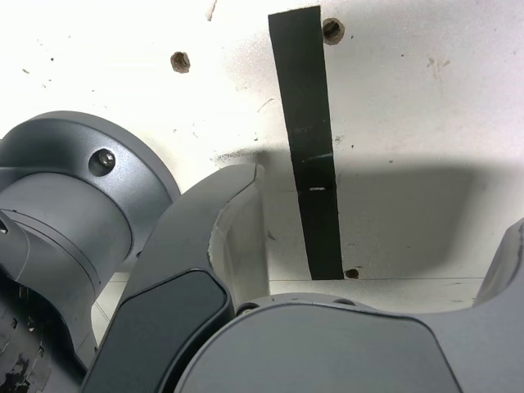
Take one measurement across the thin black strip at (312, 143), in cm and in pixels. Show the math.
Physical span ≈ 1.9 cm
Edges: (290, 146), (331, 142)
Span in the image = √((331 − 290)² + (146 − 142)²) = 41 px
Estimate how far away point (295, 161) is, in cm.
15.6
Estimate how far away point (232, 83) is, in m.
0.139
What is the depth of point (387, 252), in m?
0.181
